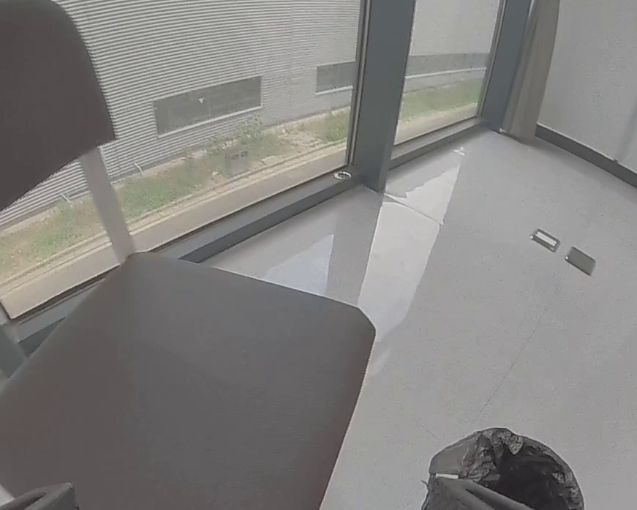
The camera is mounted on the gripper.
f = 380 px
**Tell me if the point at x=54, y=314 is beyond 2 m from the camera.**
No.

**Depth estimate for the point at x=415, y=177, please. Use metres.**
1.81 m.

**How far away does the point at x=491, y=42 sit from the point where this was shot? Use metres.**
2.28 m.

